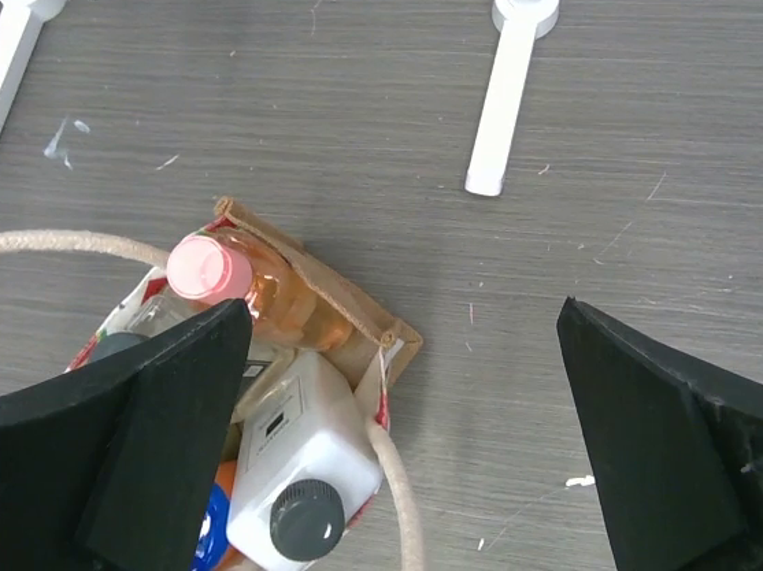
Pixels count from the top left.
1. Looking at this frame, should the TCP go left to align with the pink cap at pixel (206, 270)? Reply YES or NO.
YES
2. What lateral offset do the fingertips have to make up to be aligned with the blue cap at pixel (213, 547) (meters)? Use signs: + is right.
-0.103
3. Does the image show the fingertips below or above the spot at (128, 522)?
above
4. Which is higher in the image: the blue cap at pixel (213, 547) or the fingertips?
the fingertips
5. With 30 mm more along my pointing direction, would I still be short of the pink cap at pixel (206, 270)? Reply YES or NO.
YES
